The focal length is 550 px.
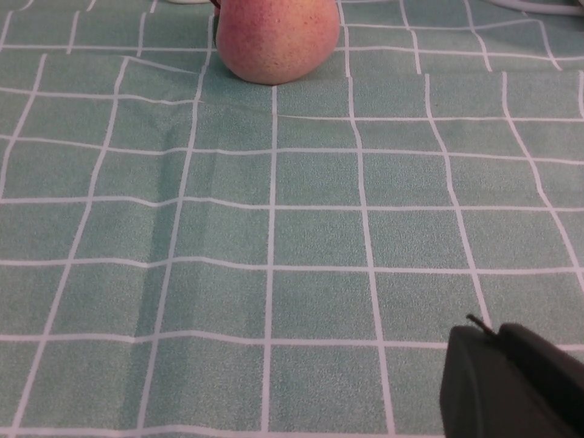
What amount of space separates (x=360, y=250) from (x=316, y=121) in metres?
0.10

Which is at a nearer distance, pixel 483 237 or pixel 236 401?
pixel 236 401

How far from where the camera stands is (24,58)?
0.33 metres

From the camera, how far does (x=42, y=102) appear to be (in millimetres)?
307

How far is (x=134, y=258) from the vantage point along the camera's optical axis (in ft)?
0.79

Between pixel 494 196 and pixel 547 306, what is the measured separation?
68 mm

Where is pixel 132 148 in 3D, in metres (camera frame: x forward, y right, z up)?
(0.289, -0.085, 0.037)

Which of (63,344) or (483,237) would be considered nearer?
(63,344)

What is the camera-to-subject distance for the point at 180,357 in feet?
0.69

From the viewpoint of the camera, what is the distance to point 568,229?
0.28 meters

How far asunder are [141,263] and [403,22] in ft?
0.92

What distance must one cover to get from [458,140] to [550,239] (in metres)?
0.08

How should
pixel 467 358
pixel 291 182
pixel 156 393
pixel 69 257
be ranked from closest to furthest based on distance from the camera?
pixel 467 358 → pixel 156 393 → pixel 69 257 → pixel 291 182

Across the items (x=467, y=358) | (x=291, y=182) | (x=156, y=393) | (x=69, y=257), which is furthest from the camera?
(x=291, y=182)

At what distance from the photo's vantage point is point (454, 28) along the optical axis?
1.343 feet

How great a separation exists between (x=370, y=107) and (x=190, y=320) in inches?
7.08

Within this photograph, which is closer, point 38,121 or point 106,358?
point 106,358

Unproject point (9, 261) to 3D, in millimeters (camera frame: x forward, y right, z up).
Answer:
(233, -121, -18)

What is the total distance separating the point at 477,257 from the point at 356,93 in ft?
0.44

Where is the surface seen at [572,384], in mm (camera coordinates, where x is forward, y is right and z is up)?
(90, 45, -27)

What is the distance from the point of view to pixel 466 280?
0.820 feet

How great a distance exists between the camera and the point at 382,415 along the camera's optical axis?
20.2cm

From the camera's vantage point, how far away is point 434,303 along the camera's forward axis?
23.9cm
